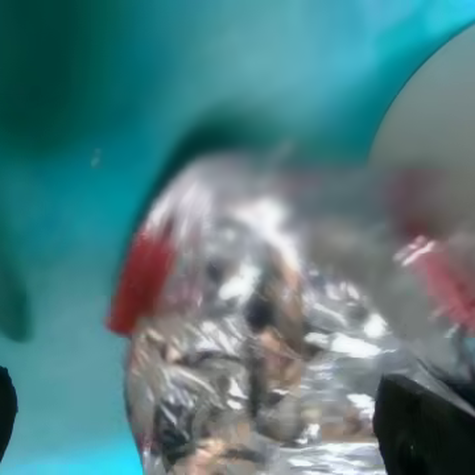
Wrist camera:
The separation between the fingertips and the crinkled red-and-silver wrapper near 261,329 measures two centimetres.
